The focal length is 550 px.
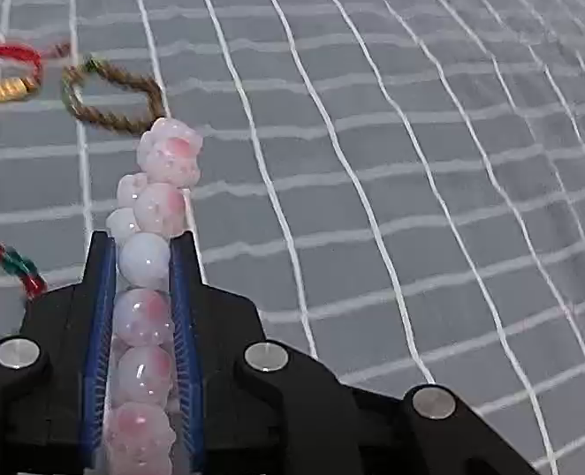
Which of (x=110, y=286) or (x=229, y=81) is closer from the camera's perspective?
(x=110, y=286)

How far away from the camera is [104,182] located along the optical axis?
0.262 metres

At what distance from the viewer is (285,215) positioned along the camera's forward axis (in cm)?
27.8

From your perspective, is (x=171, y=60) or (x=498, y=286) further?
(x=171, y=60)

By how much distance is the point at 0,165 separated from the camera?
0.250 m

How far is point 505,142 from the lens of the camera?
1.112ft

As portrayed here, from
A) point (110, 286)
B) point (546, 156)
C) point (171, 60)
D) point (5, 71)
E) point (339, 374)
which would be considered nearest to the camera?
point (110, 286)

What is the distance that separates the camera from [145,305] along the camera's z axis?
11.4 centimetres

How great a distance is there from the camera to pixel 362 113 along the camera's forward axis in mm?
326

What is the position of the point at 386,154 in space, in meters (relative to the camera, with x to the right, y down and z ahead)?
(0.056, -0.046, 0.313)

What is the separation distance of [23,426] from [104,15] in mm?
327

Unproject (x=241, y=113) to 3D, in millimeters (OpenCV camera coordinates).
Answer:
(-29, -71, 305)

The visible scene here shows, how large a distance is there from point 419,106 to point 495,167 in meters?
0.063

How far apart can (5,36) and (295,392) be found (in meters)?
0.322

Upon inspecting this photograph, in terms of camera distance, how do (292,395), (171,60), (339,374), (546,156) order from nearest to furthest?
(292,395) < (339,374) < (171,60) < (546,156)

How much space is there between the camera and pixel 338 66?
343mm

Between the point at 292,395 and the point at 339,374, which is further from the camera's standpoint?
the point at 339,374

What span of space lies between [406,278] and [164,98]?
0.547 ft

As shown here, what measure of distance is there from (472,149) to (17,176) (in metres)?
0.268

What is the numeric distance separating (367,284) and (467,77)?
0.597 feet

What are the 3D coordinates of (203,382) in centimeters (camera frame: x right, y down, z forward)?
(-1.2, 2.2, 7.8)

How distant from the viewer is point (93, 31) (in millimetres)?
314

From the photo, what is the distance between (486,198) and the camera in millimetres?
314
